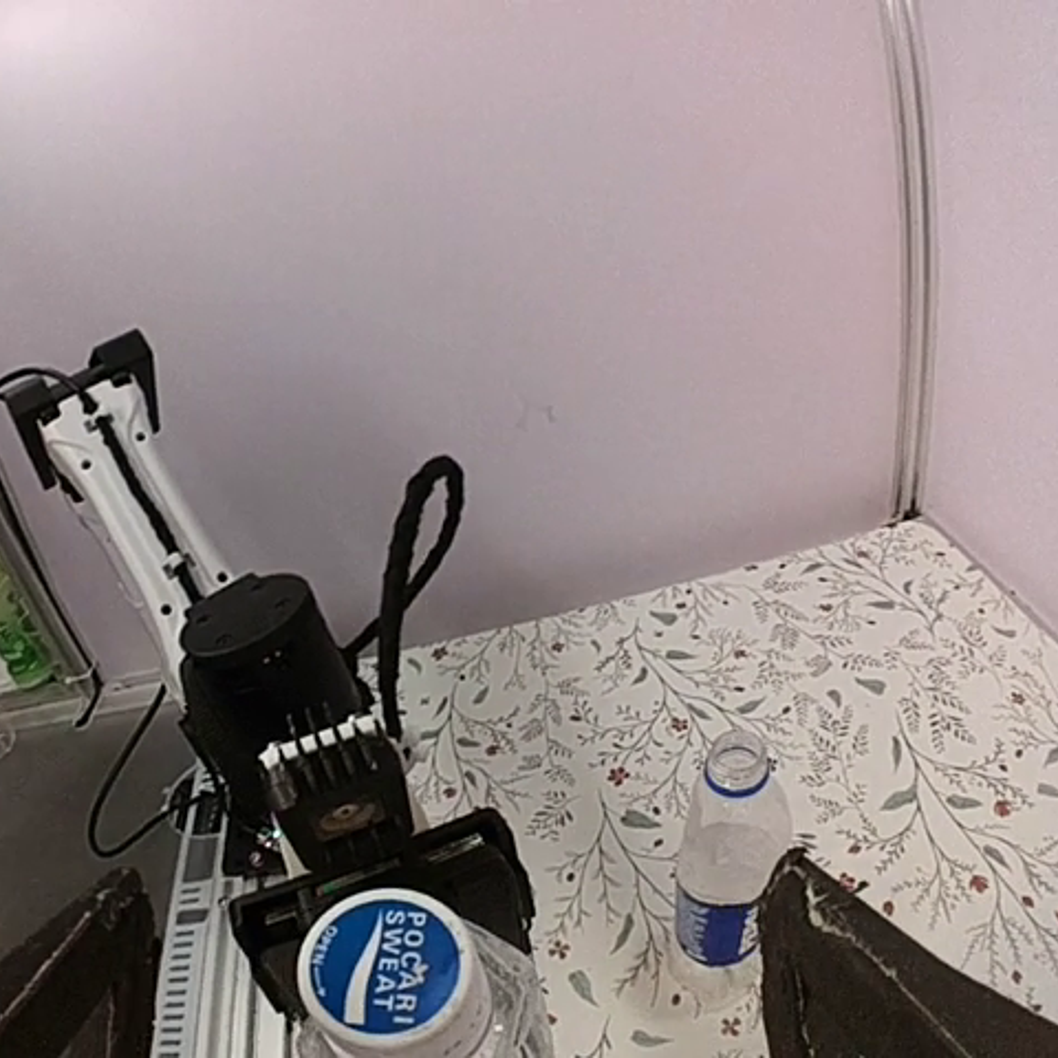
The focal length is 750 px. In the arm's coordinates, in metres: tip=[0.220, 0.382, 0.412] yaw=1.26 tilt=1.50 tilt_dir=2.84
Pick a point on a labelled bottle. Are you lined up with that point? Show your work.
Labelled bottle: pixel (739, 814)
Spot straight below the gripper: (483, 971)
Error right in the image ~ 0.091 m
Error up in the image ~ 0.145 m
Image right, in the arm's axes = (cos(yaw), sin(yaw)) = (cos(1.26), sin(1.26)) = (0.306, 0.952)
Image up, in the arm's axes = (-sin(yaw), cos(yaw)) = (-0.952, 0.306)
Move = error right * image right + error up * image up = 0.091 * (0.306, 0.952) + 0.145 * (-0.952, 0.306) = (-0.110, 0.131) m
Goal = tip + move = (0.220, 0.382) + (-0.110, 0.131) = (0.110, 0.513) m
Length of the move = sqrt((-0.110)**2 + 0.131**2) = 0.171 m
Lined up (within 0.02 m)? 0.171 >= 0.02, so no
